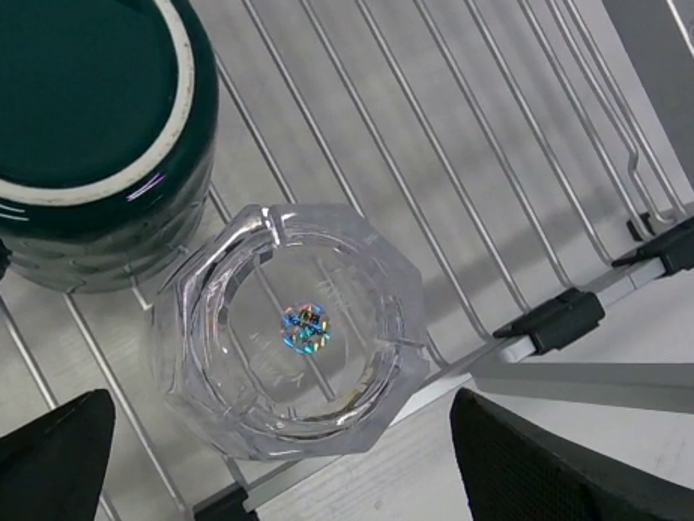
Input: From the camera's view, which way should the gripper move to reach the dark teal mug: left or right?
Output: left
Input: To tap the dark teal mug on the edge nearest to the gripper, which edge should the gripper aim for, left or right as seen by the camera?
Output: right
